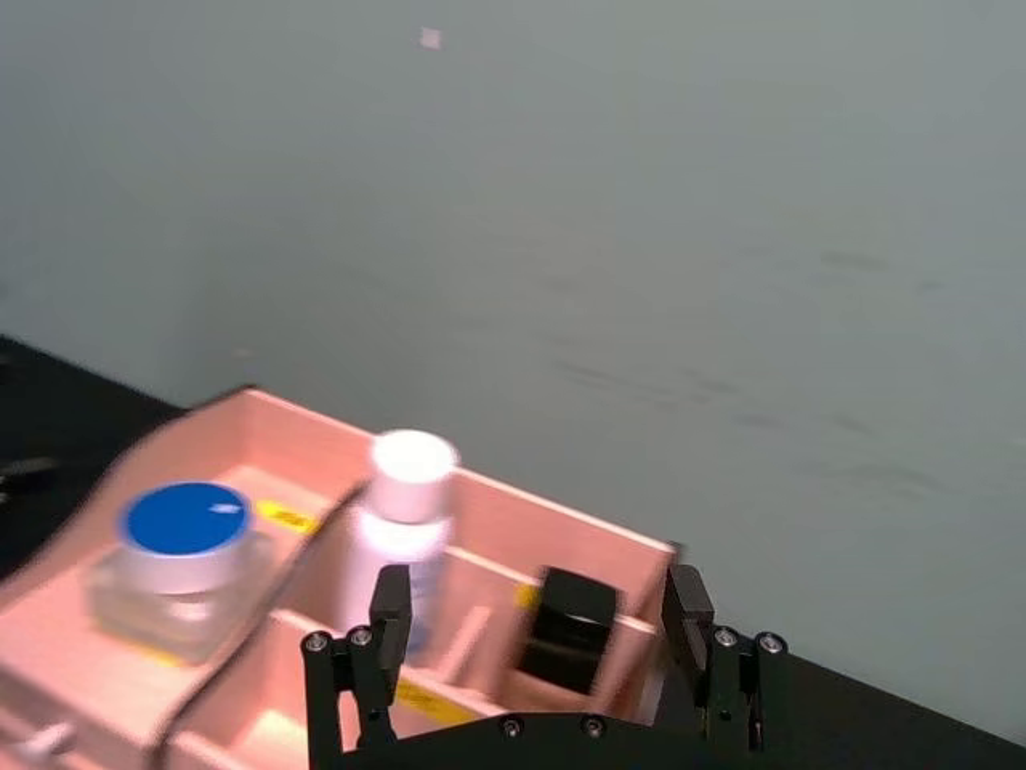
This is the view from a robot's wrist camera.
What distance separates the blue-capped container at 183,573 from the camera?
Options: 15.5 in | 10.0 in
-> 10.0 in
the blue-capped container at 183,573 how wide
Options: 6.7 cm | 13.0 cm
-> 6.7 cm
